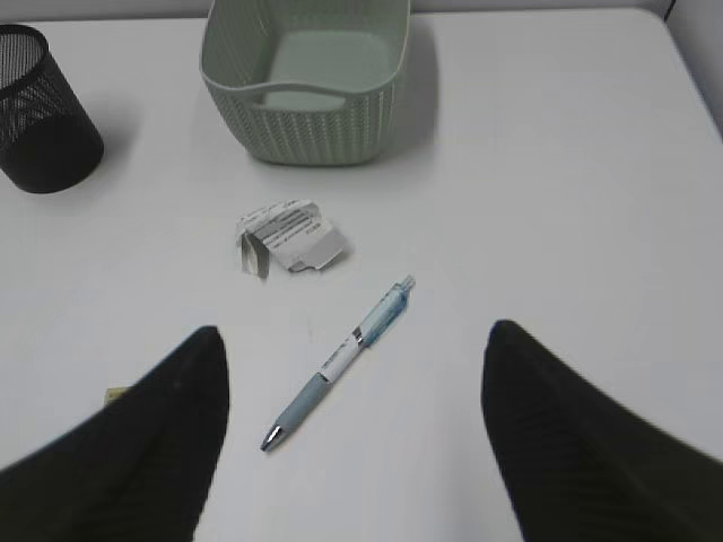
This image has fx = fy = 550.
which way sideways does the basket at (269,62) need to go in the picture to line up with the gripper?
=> Right
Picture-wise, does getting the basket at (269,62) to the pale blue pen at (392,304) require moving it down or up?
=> Down
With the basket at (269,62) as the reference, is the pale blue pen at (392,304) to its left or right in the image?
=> Right
